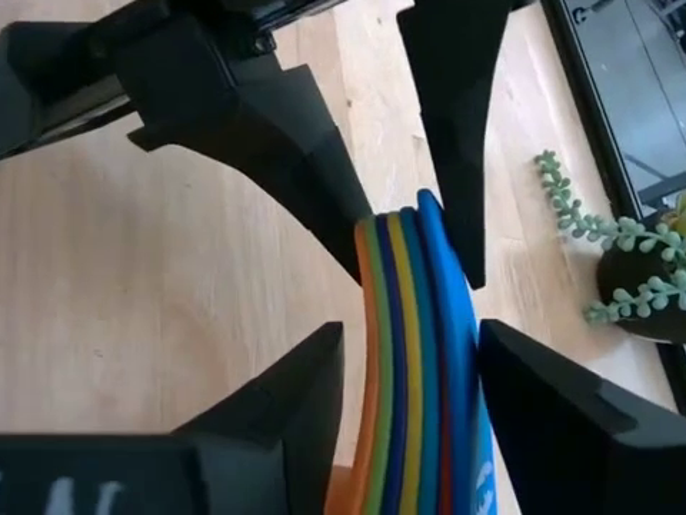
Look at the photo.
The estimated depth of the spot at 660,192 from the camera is 2.200 m.
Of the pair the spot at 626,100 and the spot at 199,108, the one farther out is the spot at 626,100.
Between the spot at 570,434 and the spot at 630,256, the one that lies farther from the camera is the spot at 630,256.
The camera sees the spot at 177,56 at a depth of 0.087 m.
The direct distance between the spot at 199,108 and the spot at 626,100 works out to 3.940 m.
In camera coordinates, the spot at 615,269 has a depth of 0.313 m.
